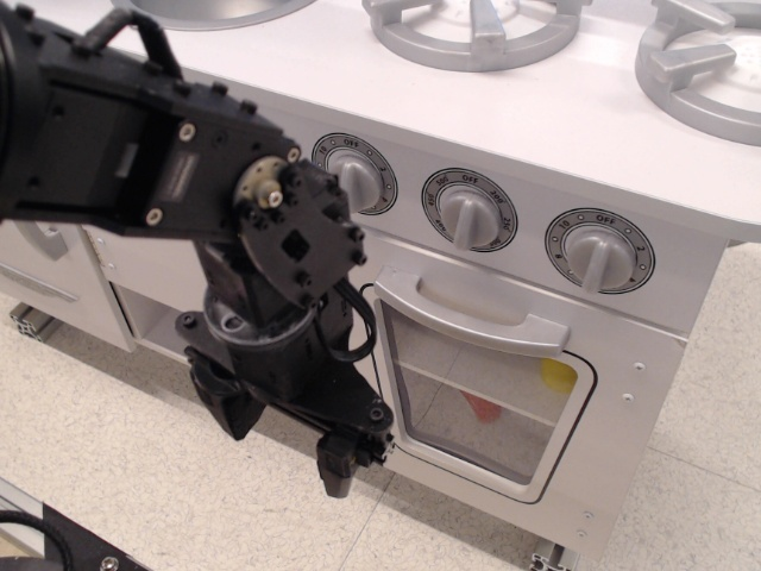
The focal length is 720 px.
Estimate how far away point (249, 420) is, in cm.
34.2
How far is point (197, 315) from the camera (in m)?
0.31
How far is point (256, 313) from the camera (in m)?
0.23
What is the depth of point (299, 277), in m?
0.23
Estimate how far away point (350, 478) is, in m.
0.30
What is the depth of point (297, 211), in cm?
20.7
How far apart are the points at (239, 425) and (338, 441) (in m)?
0.07
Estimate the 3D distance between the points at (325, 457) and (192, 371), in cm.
6.8
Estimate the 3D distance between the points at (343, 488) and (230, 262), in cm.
13.0
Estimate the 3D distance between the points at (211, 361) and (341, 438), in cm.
6.7
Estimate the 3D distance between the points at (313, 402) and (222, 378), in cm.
5.1
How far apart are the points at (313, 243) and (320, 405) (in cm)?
8.0
